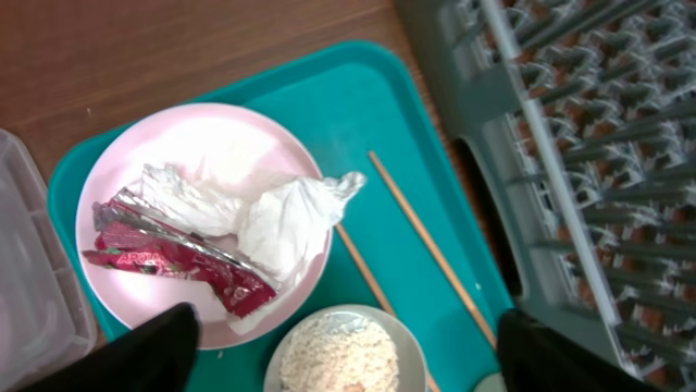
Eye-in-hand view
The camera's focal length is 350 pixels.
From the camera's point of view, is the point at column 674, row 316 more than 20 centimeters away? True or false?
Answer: true
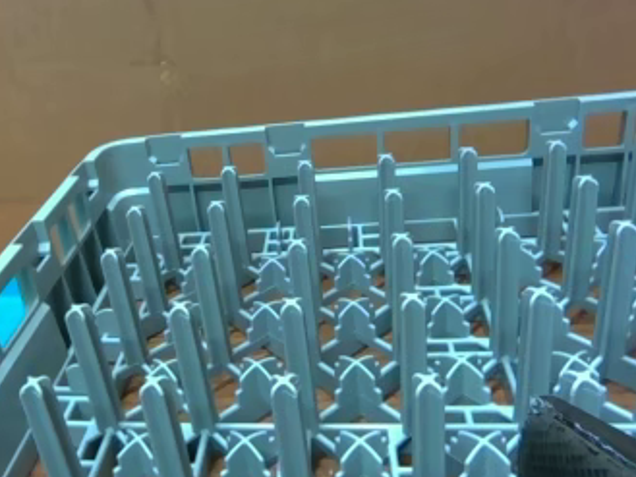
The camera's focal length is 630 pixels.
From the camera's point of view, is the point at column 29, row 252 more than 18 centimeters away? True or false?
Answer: true
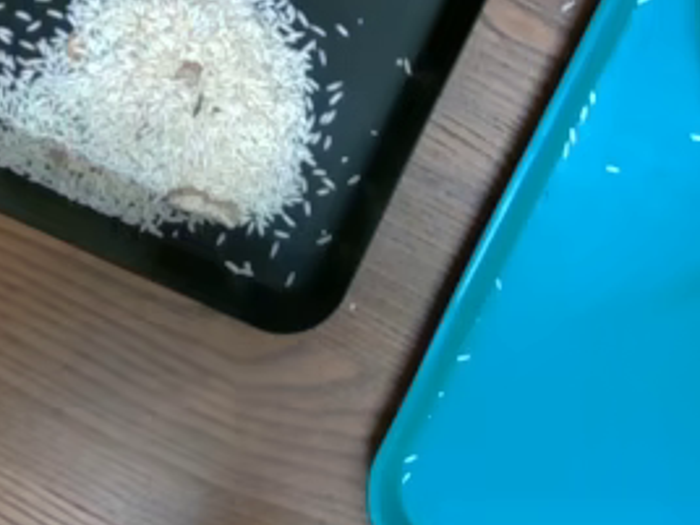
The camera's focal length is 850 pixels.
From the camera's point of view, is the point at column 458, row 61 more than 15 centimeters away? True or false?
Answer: true
